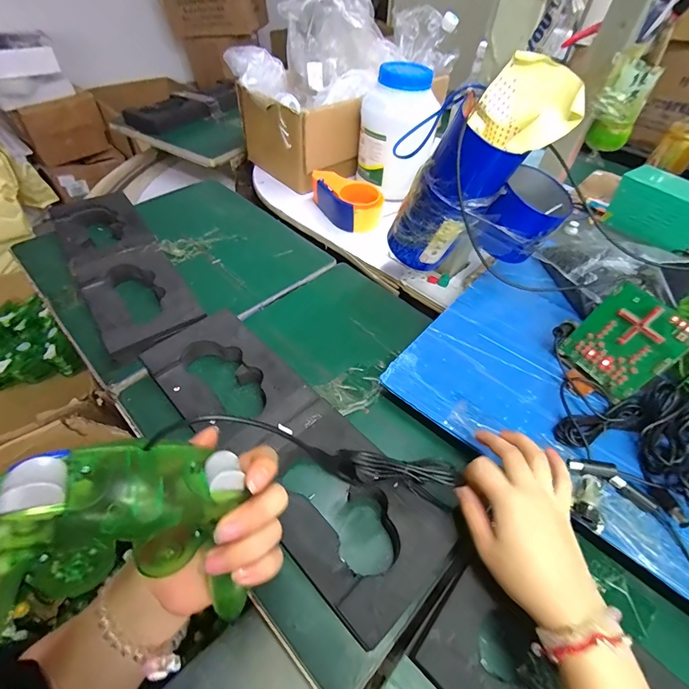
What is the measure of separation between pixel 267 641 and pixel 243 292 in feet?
1.55

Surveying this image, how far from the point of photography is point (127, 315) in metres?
0.51

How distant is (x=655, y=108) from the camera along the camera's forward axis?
1.74 m

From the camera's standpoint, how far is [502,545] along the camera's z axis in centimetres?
28.2

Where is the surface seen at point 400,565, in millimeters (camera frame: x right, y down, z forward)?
(49, 192, 323)

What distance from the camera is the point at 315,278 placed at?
0.61 m

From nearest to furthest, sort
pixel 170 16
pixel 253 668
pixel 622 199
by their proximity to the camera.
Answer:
1. pixel 253 668
2. pixel 622 199
3. pixel 170 16

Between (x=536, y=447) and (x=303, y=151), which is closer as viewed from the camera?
(x=536, y=447)

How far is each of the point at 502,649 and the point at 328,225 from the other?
642 millimetres

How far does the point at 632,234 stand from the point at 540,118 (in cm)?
44.5

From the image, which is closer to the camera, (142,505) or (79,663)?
(142,505)

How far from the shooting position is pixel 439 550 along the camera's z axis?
33.2cm

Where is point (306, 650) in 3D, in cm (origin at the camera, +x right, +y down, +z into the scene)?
(-3.1, 25.2, 30.5)

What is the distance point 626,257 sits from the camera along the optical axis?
0.53 metres

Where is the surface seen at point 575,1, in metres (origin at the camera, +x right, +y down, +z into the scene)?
(0.217, -0.323, 0.349)

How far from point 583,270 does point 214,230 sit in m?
0.61

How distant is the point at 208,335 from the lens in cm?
48.4

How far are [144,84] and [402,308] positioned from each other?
218.0 cm

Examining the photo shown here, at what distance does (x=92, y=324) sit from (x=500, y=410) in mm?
552

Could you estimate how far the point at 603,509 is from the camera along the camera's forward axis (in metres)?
0.34

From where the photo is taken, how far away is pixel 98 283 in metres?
0.55

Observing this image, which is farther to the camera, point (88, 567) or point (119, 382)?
point (119, 382)

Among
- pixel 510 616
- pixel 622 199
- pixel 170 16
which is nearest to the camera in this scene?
pixel 510 616
